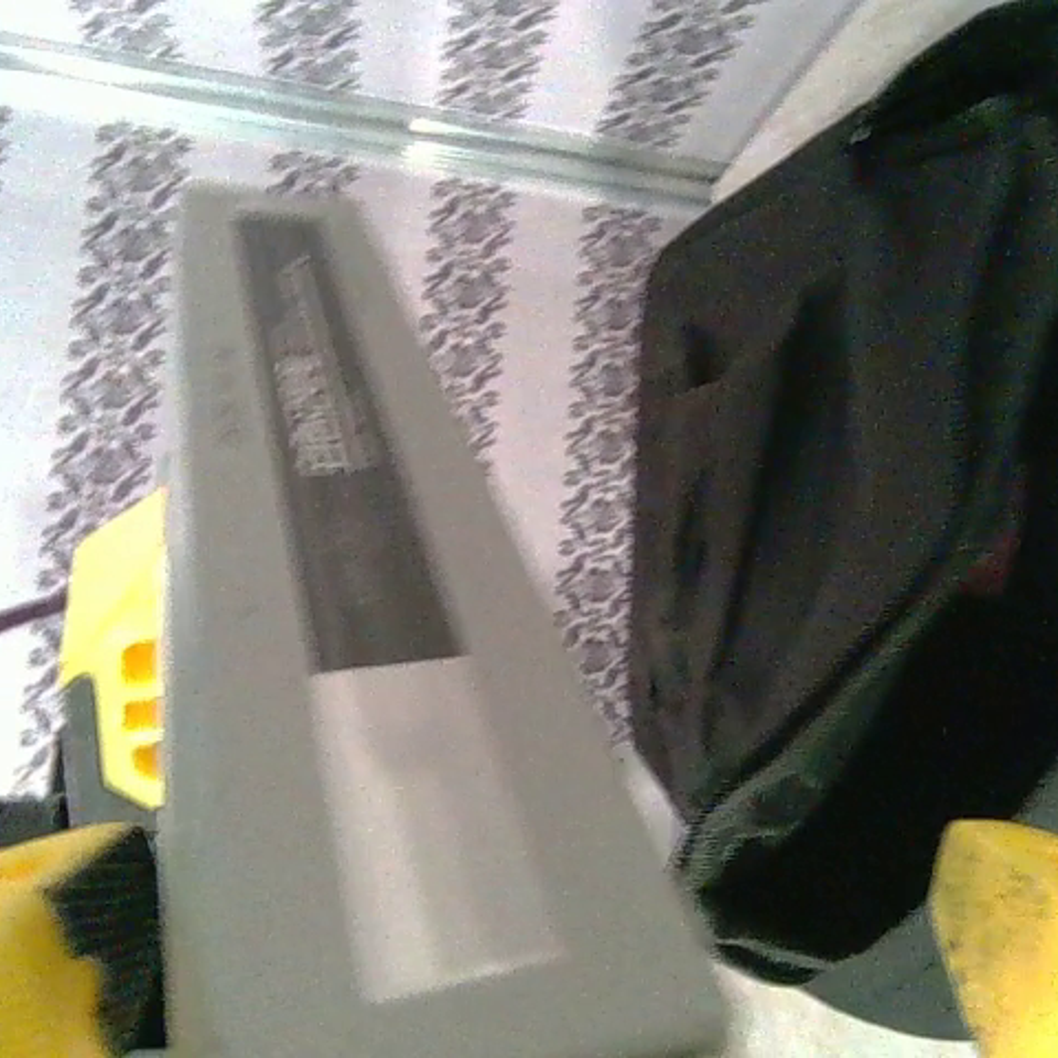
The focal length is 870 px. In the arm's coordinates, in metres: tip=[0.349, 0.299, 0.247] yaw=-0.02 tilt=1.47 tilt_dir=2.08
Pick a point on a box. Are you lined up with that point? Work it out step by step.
Box: at (371, 730)
Where the gripper would land if lowered straight down: right of the image
Gap right in the image ≈ 0.023 m, ignoring height (the point only appears left of the landing spot because of the viewpoint)
Gap up in the image ≈ 0.004 m
Image right, in the arm's axes = (cos(yaw), sin(yaw)) = (cos(-0.02), sin(-0.02)) = (1.000, -0.020)
Image up, in the arm's axes = (-sin(yaw), cos(yaw)) = (0.020, 1.000)
Move = gap right × image right + gap up × image up = 0.023 × (1.000, -0.020) + 0.004 × (0.020, 1.000) = (0.023, 0.004) m
Target = tip + move = (0.349, 0.299) + (0.023, 0.004) = (0.372, 0.303) m
Length of the move = √(0.023² + 0.004²) = 0.023 m
Lined up (within 0.02 m)? 0.023 ≥ 0.02, so no
